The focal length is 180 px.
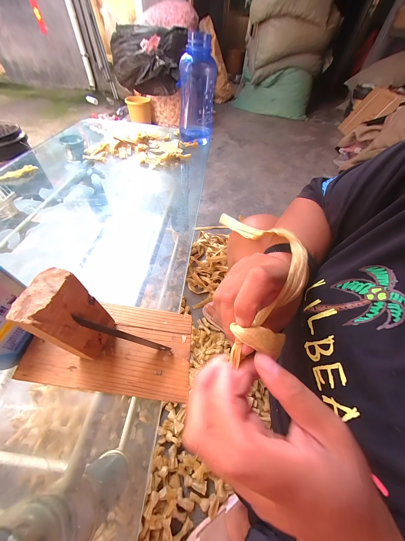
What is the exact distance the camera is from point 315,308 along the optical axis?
0.755ft

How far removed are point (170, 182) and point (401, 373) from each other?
0.493 metres

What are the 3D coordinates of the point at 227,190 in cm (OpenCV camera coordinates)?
(17.7, -56.0, 130.4)

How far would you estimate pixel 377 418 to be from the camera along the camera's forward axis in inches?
5.66

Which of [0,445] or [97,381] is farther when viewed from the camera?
[0,445]

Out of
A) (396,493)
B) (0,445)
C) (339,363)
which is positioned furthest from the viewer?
(0,445)

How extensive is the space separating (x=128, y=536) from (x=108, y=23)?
311.1 cm

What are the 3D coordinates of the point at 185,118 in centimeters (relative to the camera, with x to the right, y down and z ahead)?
(-5.3, -46.0, 56.0)

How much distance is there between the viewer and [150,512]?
40.6 centimetres

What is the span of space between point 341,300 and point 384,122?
2286 mm

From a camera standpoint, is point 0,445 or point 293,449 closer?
point 293,449

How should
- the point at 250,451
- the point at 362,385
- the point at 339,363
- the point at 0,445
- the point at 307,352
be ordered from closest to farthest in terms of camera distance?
the point at 250,451, the point at 362,385, the point at 339,363, the point at 307,352, the point at 0,445

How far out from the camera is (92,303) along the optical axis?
16.5 centimetres

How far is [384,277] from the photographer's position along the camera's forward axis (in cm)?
18.2

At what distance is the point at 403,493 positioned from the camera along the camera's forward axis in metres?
0.120

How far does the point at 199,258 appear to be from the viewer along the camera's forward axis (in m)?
0.901

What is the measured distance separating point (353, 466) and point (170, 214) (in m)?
0.395

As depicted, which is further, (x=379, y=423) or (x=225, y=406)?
(x=379, y=423)

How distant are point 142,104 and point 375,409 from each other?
209.5cm

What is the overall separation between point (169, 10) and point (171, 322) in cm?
257.9

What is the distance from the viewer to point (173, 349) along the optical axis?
200 millimetres

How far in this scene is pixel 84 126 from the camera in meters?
0.617

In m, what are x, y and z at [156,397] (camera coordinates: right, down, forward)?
(-0.043, 0.119, 0.175)
